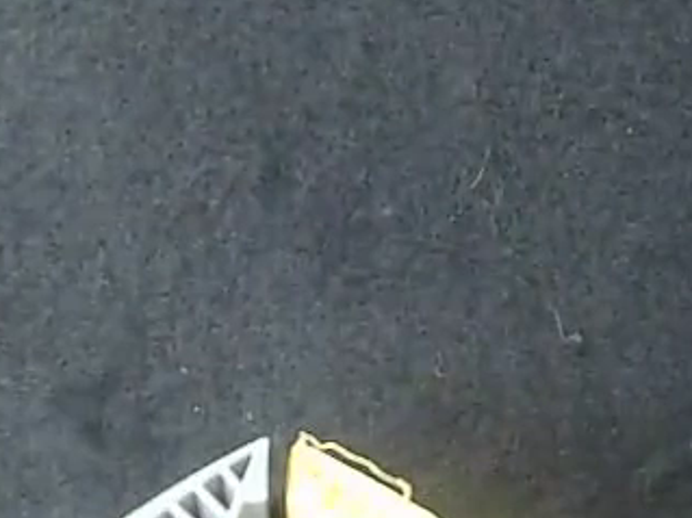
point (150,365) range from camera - 0.162 meters.
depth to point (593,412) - 0.150 meters.
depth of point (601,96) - 0.166 meters.
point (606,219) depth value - 0.159 meters.
